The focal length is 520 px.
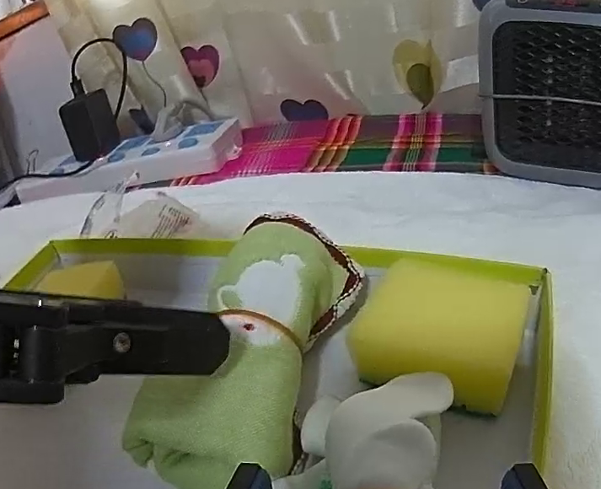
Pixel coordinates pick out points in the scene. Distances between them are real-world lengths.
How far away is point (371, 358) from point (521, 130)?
0.725 ft

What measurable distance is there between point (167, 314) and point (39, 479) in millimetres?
118

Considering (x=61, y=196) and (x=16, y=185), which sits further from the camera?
(x=16, y=185)

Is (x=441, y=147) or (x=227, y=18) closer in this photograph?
(x=441, y=147)

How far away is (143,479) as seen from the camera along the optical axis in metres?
0.176

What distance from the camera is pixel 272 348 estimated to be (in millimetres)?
171

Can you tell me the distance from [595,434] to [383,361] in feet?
0.274

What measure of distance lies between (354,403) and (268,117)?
1.401 feet

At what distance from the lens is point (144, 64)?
0.501 m

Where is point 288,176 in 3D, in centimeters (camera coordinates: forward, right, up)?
(39.3, -1.0, 5.2)

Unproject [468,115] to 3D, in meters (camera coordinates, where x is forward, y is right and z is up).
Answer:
(0.466, 0.153, 0.127)

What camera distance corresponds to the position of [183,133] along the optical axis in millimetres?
501

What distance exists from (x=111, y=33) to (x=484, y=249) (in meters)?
0.425

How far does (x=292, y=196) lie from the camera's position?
361mm

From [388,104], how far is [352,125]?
0.042 meters

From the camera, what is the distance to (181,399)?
156 millimetres

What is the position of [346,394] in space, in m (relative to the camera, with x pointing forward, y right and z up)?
(0.189, 0.017, -0.056)

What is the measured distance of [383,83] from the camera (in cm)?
48.3

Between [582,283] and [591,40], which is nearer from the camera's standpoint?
[582,283]

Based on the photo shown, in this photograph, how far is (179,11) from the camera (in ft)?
1.624

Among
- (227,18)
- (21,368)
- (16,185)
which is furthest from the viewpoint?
(16,185)

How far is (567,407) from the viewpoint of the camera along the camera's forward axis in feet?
0.549

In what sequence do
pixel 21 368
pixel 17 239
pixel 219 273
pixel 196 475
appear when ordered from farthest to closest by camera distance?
pixel 17 239 → pixel 219 273 → pixel 196 475 → pixel 21 368
